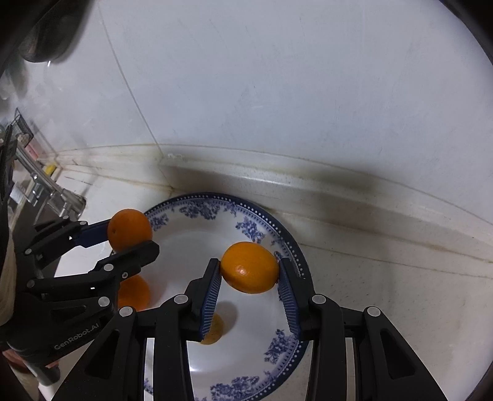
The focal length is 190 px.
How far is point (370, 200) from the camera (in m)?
0.139
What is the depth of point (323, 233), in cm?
17.4
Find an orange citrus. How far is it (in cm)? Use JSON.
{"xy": [134, 293], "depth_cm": 12.9}
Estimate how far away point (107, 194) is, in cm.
24.4
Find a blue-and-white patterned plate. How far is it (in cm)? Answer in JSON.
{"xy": [257, 353], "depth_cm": 12.0}
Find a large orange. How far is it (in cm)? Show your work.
Pixel: (249, 267)
Opposite edges: (223, 255), (276, 281)
Size in pixels = √((276 − 223)² + (281 − 255)²) = 59 px
Real size ≈ 3.5 cm
Distance = focal length × real size ÷ size in pixels = 190 × 3.5 ÷ 59 = 11.3 cm
